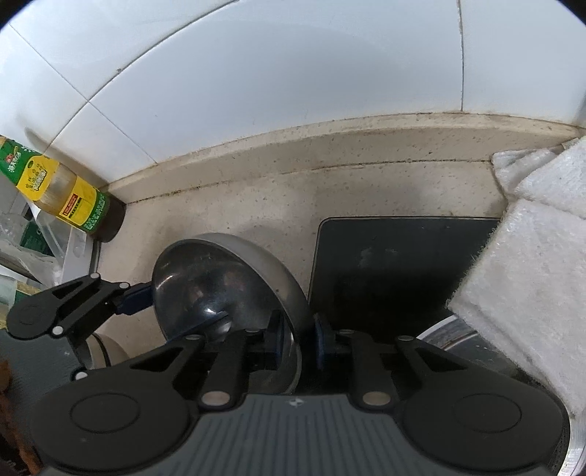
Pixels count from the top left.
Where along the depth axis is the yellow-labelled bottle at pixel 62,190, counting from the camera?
256 mm
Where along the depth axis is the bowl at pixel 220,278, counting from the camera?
169 mm
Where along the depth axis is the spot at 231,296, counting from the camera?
172 mm
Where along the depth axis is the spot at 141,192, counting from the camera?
333 mm
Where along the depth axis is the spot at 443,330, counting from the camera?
147 mm
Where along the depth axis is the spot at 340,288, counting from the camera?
191 mm
